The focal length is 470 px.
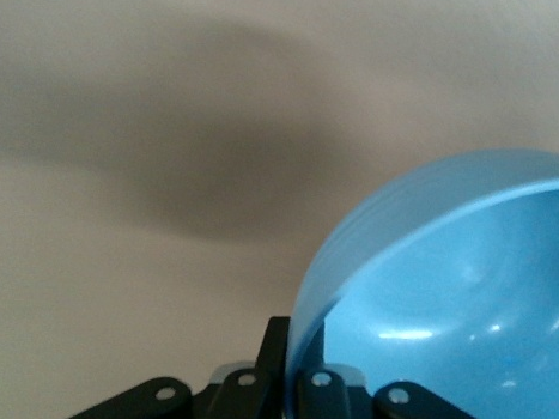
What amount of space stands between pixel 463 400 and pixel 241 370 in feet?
0.36

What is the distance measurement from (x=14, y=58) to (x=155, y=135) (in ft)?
0.25

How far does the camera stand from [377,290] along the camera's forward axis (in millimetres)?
184

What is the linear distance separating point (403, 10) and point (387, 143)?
3.06 inches

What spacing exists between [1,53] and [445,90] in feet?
0.77

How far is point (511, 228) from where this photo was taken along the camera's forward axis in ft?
0.56

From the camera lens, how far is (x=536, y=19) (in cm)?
24.1

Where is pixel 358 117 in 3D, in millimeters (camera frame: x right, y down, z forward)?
(47, -54, 268)

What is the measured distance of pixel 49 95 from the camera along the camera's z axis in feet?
0.82

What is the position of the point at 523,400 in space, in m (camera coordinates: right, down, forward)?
(0.096, 0.075, 0.177)

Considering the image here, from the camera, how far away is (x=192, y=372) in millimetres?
377

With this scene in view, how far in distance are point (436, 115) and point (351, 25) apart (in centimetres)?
7.7

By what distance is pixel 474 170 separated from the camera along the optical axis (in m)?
0.12

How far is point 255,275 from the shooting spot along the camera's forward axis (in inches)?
12.88

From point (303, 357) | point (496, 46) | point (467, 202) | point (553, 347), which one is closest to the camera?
point (467, 202)

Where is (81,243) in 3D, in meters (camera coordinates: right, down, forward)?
(-0.122, 0.021, 0.303)

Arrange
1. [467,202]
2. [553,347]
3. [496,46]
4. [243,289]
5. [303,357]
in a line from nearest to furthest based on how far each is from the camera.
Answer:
[467,202]
[303,357]
[553,347]
[496,46]
[243,289]

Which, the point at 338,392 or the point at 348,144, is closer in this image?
the point at 338,392

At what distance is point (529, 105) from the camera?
0.887ft

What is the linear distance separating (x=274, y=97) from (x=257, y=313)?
0.539 ft

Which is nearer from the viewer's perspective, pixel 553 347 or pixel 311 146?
pixel 553 347

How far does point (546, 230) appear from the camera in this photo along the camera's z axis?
0.544 feet

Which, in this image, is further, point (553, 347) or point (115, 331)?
point (115, 331)
